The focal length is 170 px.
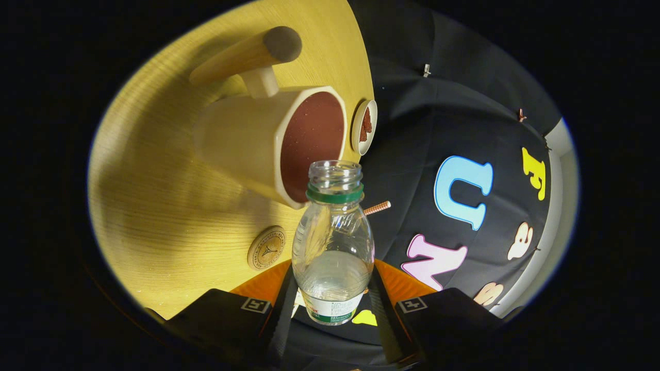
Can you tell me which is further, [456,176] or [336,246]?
[456,176]

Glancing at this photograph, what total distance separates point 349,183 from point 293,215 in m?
0.24

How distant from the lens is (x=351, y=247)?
0.10 m

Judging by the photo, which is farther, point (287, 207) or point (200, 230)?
point (287, 207)

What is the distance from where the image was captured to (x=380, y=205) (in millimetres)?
325

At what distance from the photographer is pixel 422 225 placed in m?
0.58

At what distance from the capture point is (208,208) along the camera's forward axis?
0.450 ft

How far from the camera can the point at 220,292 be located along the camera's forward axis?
0.210 ft

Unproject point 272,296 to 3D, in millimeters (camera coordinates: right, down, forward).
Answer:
(-37, 72, 78)

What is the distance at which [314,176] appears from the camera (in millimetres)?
91

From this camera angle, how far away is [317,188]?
91 millimetres

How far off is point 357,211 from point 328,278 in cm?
5.4

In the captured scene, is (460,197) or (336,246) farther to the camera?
(460,197)

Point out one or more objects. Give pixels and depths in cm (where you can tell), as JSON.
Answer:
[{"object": "wooden cup", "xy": [268, 139], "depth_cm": 6.3}, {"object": "striped straw", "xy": [377, 207], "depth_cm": 32.8}, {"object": "round wooden coaster", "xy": [266, 248], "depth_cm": 24.4}, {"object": "clear plastic bottle", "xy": [332, 247]}, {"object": "small white dish", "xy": [364, 127]}, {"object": "worktop", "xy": [154, 206]}]

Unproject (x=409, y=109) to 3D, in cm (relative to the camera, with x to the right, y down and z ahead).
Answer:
(36.5, -46.6, 67.7)

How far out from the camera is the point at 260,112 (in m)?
0.07

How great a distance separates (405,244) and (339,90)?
2.033ft

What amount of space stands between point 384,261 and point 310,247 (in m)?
0.61
